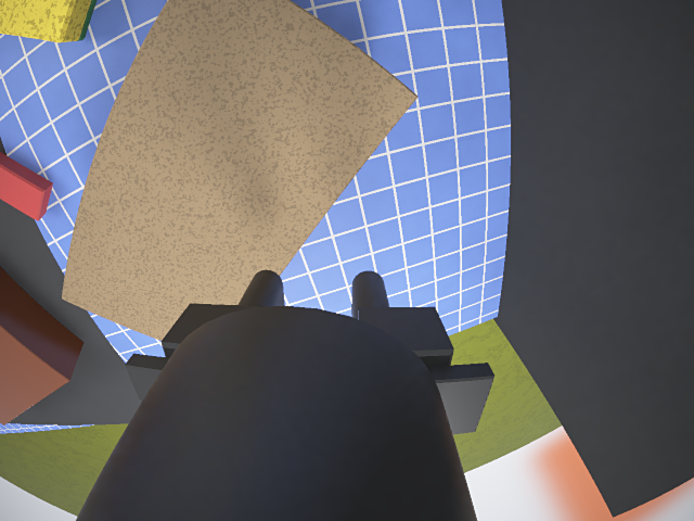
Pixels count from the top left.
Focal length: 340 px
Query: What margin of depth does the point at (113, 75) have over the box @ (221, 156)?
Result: 2.4 centimeters.
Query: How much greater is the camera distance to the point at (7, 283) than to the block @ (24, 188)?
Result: 3.5 centimeters.
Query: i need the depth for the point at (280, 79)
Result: 10.8 centimeters.
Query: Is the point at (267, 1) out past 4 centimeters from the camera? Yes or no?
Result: Yes.
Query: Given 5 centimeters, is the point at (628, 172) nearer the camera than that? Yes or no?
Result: No.
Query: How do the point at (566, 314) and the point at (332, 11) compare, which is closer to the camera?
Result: The point at (332, 11).
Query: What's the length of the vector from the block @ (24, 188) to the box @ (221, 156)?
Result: 16.4 centimeters.
